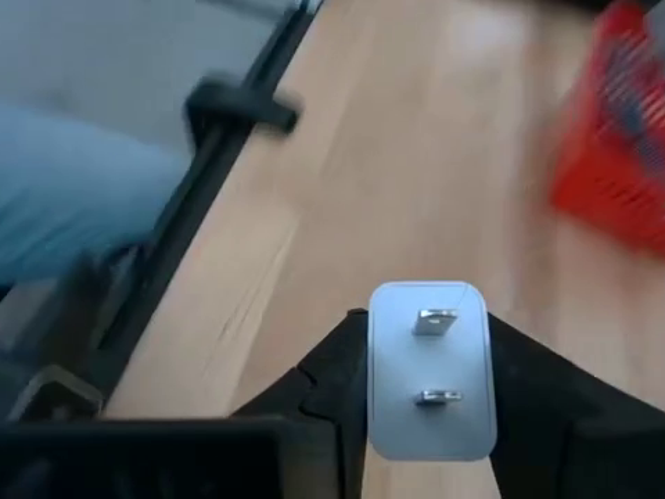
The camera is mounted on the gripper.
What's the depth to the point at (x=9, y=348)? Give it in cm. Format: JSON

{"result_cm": 13.7}

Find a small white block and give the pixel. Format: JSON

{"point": [430, 368]}

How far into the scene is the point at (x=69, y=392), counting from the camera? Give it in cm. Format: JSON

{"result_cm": 14.6}

